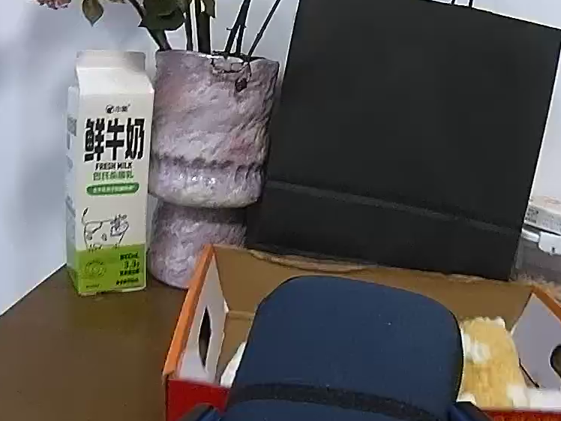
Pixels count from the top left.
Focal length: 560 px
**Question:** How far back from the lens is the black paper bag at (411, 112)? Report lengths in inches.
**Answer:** 19.8 in.

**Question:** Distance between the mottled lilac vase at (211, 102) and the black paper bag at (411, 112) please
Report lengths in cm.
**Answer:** 18.5 cm.

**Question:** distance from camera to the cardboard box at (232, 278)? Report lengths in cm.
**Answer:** 50.8 cm.

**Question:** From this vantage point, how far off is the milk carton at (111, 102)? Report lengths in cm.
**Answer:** 45.8 cm.

